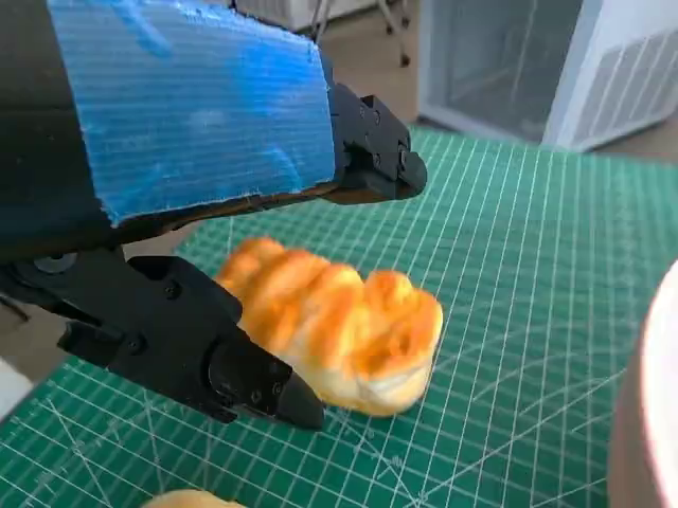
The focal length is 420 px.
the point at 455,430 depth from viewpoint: 173 mm
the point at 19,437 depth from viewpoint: 182 mm
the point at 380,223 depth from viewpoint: 269 mm
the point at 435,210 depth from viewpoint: 275 mm
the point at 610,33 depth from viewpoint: 876 mm
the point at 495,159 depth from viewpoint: 312 mm
